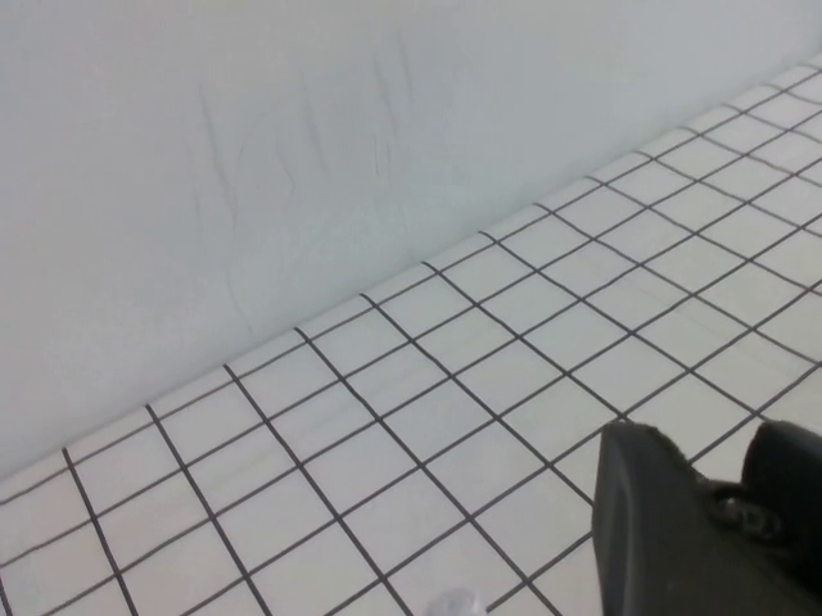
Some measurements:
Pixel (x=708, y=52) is 2 in above the table.
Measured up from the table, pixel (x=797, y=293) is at 0 in.
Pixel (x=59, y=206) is 5 in above the table.
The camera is 12 in above the table.
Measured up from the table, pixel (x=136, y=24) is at 8 in.
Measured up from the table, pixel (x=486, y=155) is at 2 in.
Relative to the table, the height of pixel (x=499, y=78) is 4 in.
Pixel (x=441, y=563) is 0 in above the table.
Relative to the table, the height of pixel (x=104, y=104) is 7 in.
